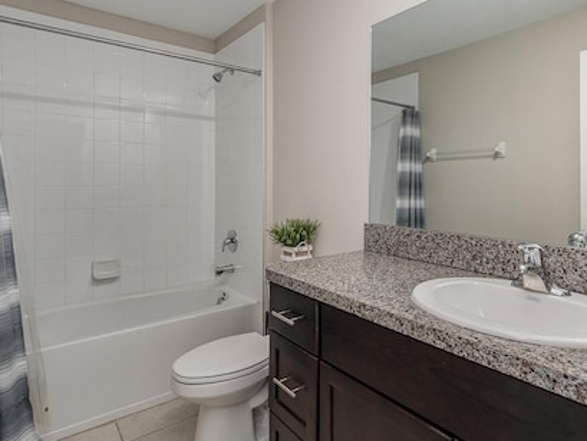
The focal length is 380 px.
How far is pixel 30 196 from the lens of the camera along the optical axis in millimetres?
2571

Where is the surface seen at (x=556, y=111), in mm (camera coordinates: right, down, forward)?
(814, -338, 1074)

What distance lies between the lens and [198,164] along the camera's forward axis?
10.2 feet

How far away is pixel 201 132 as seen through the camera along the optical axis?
3078 millimetres

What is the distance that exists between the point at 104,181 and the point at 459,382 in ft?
8.62

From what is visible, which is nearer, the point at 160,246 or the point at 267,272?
the point at 267,272

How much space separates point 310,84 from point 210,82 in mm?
1285

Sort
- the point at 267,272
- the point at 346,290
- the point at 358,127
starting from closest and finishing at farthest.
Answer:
the point at 346,290, the point at 267,272, the point at 358,127

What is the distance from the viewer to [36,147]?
2.56 m

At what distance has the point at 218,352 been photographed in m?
1.98

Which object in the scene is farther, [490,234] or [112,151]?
[112,151]

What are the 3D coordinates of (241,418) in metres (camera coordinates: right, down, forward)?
(-0.22, 0.92, 1.91)

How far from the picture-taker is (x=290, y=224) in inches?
79.8

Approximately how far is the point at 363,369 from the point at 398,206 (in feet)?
2.49

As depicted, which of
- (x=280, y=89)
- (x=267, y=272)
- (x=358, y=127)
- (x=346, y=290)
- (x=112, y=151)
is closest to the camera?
(x=346, y=290)

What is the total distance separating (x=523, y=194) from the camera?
1169 millimetres

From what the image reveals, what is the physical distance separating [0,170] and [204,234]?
1.49 meters

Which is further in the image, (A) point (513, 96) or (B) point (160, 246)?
(B) point (160, 246)

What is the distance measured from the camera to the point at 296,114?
2.17m

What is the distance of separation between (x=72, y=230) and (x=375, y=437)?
94.5 inches

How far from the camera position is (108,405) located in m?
2.22

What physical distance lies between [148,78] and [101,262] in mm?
1331

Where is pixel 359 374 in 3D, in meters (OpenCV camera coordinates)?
(0.19, 0.41, 1.06)
